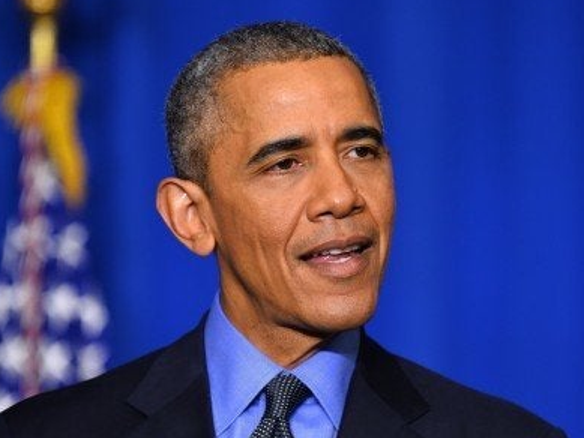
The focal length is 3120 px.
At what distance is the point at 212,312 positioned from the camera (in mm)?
4161

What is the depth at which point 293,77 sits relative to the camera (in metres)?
3.92

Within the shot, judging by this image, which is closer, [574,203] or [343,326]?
[343,326]

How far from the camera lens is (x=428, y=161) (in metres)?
7.46

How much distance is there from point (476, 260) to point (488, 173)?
0.22 metres

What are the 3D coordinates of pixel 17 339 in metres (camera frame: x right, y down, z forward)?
(-0.65, 0.29, 7.36)

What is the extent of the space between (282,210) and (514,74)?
380cm

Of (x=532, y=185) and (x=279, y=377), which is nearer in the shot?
(x=279, y=377)

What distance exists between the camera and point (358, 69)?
13.4 ft

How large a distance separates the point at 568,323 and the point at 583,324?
37mm

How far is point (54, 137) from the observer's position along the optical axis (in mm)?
7408

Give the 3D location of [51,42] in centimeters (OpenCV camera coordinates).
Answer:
(-57, -42, 737)

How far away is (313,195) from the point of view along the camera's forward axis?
378 cm

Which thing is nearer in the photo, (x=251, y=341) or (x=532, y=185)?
(x=251, y=341)

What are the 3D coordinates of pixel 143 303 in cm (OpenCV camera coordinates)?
(-36, 20, 745)

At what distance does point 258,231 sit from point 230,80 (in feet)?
0.80

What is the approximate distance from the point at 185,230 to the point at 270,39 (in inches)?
13.3

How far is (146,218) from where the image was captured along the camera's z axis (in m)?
7.47

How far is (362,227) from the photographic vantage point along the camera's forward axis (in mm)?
3767

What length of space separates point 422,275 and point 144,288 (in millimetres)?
665

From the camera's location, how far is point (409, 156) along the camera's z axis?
7.44 m
